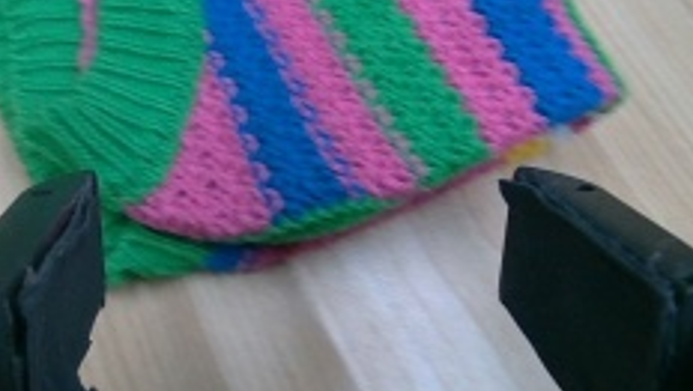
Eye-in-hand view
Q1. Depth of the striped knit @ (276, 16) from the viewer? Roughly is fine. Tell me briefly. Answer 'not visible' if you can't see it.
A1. 14 cm.

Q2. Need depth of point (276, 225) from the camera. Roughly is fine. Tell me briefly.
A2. Point (276, 225) sits about 13 cm away.

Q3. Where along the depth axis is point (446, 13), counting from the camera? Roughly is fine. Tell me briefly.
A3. It's 14 cm away.

